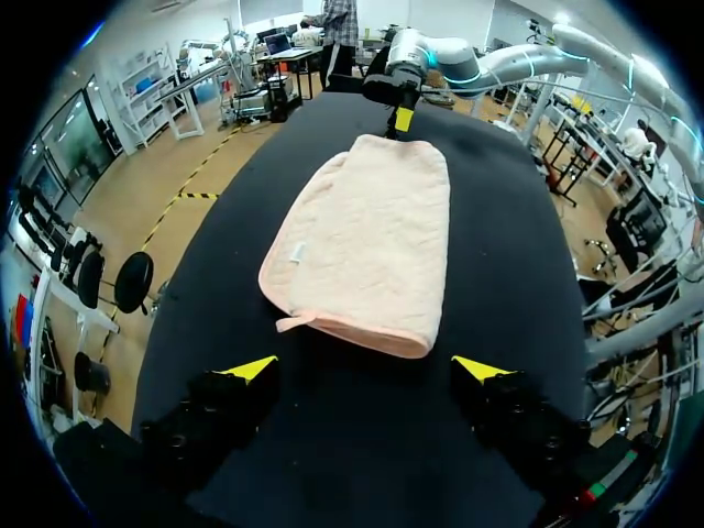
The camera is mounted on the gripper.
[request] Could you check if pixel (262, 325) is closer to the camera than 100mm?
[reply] no
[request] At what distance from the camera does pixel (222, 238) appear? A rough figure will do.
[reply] ~12in
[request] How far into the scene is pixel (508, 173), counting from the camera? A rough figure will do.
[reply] ~16in
